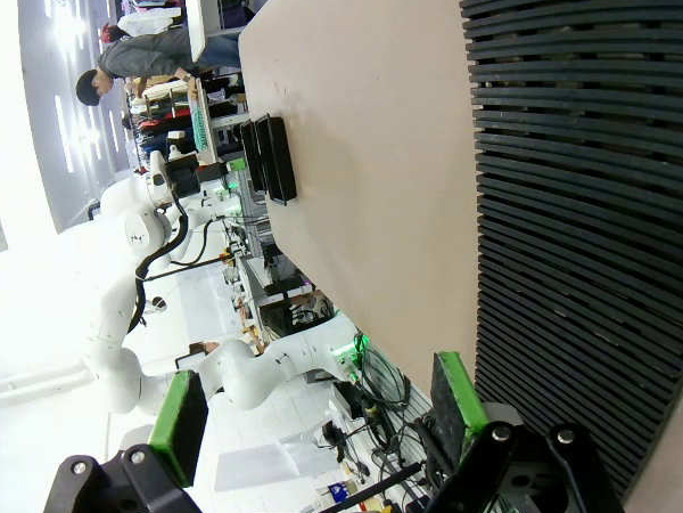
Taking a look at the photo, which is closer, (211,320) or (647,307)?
(647,307)

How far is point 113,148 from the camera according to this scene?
6614 millimetres

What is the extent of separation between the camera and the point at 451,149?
0.341 m

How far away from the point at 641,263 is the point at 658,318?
0.032 meters

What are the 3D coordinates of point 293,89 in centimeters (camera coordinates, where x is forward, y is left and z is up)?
(67.2, 8.3, 28.9)

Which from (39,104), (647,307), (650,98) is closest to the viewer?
(650,98)

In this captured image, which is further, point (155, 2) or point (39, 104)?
point (155, 2)

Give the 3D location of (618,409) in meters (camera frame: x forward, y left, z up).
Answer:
(0.209, -0.177, -0.097)

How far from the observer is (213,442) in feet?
9.422

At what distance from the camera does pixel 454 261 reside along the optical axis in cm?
38.4

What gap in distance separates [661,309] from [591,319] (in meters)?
0.053

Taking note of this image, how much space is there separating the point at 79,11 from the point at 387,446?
6790 mm

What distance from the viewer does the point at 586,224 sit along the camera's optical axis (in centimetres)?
21.2

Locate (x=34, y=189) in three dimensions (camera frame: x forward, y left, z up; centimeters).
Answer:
(314.7, 293.1, 64.9)

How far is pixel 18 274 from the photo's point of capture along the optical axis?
3226 mm

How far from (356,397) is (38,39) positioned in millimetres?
4649

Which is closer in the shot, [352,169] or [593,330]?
[593,330]

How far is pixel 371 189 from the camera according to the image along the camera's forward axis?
509mm

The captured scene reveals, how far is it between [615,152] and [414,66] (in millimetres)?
218

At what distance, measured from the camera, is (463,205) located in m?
0.348

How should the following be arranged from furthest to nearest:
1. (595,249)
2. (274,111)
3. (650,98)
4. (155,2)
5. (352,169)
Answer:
(155,2), (274,111), (352,169), (595,249), (650,98)

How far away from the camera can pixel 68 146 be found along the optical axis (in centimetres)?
410.2

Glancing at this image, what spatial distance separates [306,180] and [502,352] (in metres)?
0.515
